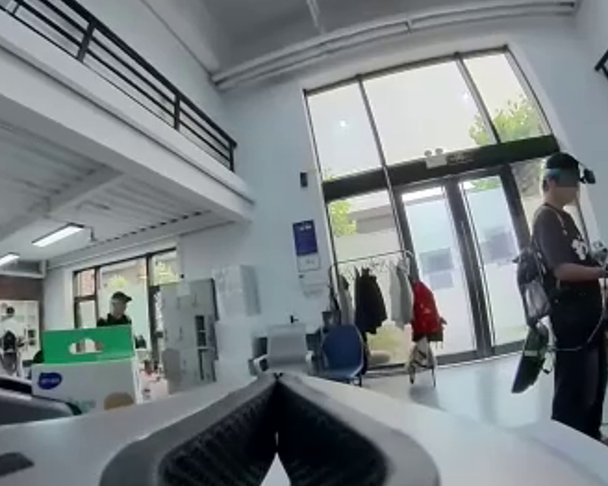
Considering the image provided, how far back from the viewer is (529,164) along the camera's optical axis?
3424 mm

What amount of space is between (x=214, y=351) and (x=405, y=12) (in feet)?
19.269

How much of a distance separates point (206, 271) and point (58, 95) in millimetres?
3080

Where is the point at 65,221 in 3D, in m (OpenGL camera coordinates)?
(-3.555, 0.306, -3.331)

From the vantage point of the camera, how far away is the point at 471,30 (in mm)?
3573

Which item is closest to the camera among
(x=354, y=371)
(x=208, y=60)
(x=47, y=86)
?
(x=47, y=86)

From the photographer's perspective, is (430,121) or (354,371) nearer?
(354,371)

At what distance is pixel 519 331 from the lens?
3215 millimetres

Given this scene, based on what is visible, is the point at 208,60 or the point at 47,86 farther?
the point at 208,60

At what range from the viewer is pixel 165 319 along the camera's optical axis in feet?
11.842

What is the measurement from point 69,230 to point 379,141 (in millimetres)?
4563

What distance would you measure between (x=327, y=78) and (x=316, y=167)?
1.714 meters

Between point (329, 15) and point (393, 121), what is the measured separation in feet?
7.205

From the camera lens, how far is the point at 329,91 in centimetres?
434.8

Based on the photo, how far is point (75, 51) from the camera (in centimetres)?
164.5

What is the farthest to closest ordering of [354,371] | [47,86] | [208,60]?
[208,60] → [354,371] → [47,86]

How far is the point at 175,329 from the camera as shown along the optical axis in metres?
3.542

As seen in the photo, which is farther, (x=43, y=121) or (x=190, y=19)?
(x=190, y=19)

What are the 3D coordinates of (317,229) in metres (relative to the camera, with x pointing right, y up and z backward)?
(0.189, 0.186, -3.741)

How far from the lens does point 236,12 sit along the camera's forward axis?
3826mm

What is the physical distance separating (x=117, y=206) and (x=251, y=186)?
76.29 inches

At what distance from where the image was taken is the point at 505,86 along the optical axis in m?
3.682

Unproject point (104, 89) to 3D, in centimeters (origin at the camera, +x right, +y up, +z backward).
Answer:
(-147.3, 115.2, -162.2)
